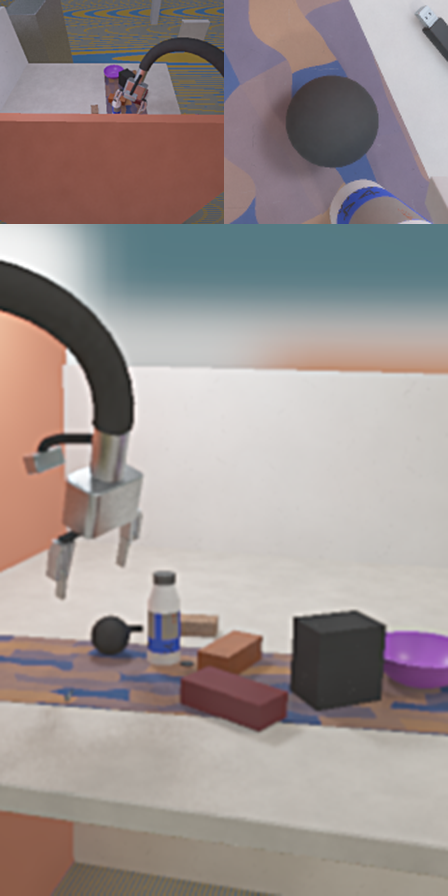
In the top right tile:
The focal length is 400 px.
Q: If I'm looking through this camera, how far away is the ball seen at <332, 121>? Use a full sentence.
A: From where the picture was taken, the ball seen at <332, 121> is about 207 mm away.
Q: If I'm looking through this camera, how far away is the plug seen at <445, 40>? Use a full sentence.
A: From where the picture was taken, the plug seen at <445, 40> is about 269 mm away.
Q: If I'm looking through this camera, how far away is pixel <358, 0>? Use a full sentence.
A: From where the picture was taken, pixel <358, 0> is about 258 mm away.
